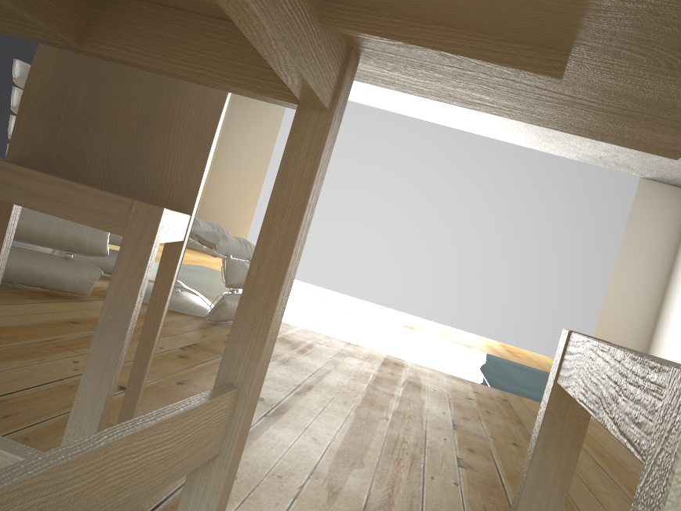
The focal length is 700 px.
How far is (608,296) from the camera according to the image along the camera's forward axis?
8577 millimetres

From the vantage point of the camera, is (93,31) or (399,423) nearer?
(93,31)

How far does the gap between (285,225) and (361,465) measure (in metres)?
0.84

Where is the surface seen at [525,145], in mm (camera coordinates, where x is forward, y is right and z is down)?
(8711, 2314, -1376)

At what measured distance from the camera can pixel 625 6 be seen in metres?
0.60

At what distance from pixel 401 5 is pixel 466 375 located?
3.46 m

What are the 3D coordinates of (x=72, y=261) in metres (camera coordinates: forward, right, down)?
(2.64, -1.02, 0.02)

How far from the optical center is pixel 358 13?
78 cm

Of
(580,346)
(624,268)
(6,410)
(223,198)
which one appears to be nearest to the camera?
(580,346)

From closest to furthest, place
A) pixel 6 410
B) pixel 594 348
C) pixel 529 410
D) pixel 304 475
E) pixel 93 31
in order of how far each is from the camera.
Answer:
pixel 594 348
pixel 93 31
pixel 6 410
pixel 304 475
pixel 529 410

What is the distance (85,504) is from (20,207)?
877 millimetres

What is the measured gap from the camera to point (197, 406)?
795 mm

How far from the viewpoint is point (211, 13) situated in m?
0.98

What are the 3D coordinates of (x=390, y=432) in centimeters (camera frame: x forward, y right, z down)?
(201, 14, 51)

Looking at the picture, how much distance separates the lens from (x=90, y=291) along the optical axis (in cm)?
273

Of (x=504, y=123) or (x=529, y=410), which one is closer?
(x=529, y=410)

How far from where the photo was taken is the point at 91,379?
90 centimetres

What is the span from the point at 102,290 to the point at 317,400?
1.39 metres

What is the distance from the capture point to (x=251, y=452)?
1.45 meters

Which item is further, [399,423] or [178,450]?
[399,423]

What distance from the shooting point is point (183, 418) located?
2.51ft

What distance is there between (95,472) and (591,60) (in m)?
0.63

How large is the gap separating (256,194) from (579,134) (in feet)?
27.2
